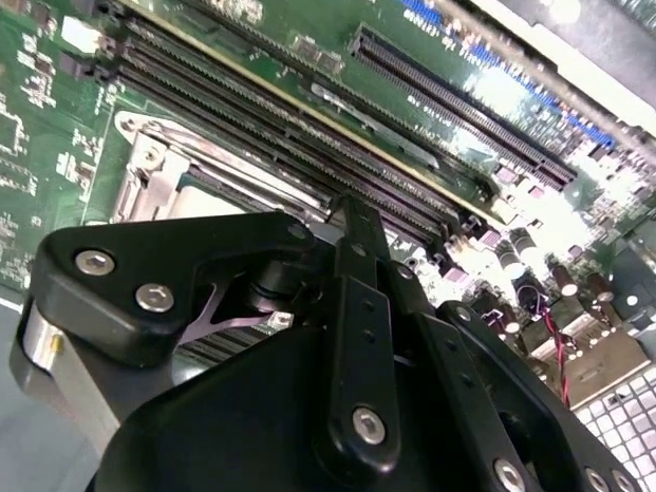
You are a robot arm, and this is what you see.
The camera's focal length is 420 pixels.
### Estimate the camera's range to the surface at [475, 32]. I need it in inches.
I'd say 2.7 inches.

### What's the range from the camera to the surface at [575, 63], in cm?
I'd say 7.0 centimeters.

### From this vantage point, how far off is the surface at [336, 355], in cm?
7.6 centimeters.

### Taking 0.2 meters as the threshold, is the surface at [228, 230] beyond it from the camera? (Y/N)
N.

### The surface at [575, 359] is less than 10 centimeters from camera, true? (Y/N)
N.

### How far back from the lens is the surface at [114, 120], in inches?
It's roughly 6.1 inches from the lens.

